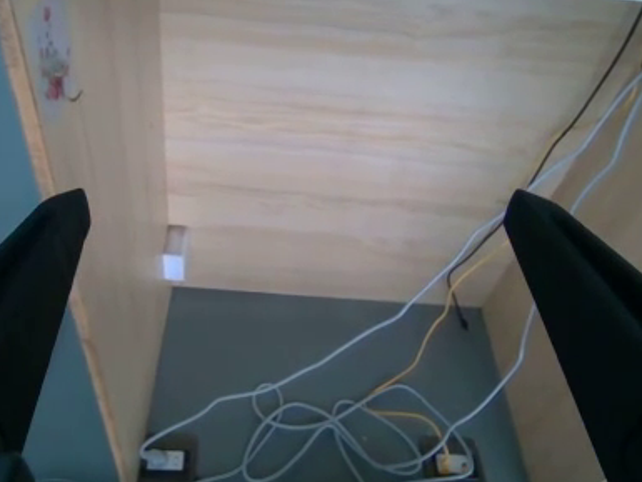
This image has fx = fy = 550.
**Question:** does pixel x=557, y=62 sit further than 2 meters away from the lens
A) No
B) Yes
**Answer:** A) No

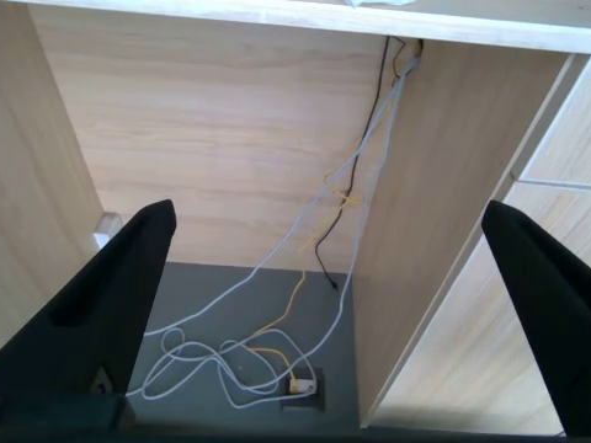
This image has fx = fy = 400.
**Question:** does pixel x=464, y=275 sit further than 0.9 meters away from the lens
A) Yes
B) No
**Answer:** B) No

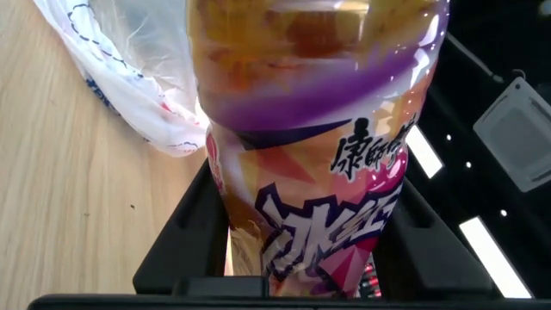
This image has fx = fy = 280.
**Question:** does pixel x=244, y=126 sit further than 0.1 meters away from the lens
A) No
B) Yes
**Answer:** A) No

